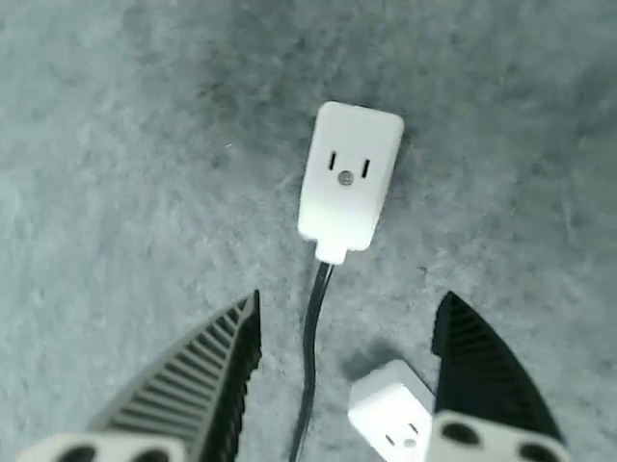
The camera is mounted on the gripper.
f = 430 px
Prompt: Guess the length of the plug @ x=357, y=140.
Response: Looks like 0.060 meters.

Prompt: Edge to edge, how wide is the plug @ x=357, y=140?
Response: It's about 0.030 meters across.

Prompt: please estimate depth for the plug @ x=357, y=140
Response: The plug @ x=357, y=140 sits about 0.152 meters away.

